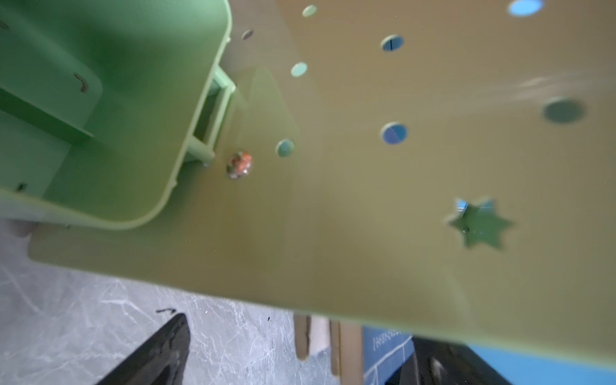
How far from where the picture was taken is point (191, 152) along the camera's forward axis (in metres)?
0.076

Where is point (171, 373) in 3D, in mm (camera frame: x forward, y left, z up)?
(78, 47, -58)

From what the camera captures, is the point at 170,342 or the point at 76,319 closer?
the point at 170,342

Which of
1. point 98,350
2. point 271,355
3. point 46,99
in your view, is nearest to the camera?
point 46,99

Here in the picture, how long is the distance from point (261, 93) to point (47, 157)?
11.5cm

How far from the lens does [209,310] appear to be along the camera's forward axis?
20.7 centimetres

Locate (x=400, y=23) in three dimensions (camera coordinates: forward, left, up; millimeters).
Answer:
(71, -28, 48)

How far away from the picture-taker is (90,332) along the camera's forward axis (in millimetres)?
130

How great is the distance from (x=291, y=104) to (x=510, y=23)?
0.192 feet

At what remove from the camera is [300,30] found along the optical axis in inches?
3.53

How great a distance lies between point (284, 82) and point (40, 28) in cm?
12.9

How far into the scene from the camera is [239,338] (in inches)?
9.52

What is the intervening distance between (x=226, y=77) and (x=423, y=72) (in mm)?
69

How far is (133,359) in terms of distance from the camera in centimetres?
6.5

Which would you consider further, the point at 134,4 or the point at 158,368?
the point at 134,4

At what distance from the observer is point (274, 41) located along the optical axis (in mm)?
94

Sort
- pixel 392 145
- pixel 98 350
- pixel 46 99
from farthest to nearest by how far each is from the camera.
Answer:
pixel 98 350 > pixel 46 99 > pixel 392 145

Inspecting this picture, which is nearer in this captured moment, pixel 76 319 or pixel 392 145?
pixel 392 145

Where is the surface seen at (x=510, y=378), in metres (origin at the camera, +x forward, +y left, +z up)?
(0.423, -0.366, -0.316)

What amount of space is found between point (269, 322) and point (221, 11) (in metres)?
0.302

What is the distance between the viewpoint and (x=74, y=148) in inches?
4.52

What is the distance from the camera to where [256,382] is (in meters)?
0.264

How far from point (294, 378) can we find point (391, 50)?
41.3 cm
